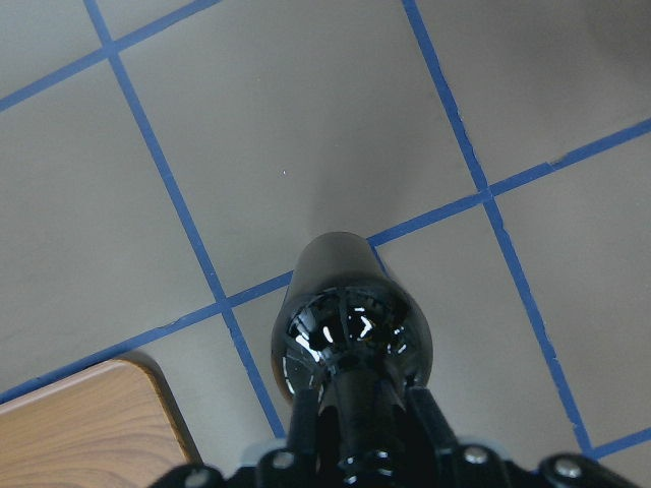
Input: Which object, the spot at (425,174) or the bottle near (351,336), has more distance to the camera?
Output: The spot at (425,174).
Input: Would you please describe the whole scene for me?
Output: A dark, glossy bottle is seen from above between the fingers of a gripper, over a pale grey surface. Blue lines cross the surface in a grid. A wood-grained item with a rounded corner is partly visible at the lower left.
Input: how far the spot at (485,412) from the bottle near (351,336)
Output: 276 mm.
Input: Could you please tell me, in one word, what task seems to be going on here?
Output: Grasping
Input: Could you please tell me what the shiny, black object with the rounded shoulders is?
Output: It appears to be a dark bottle.
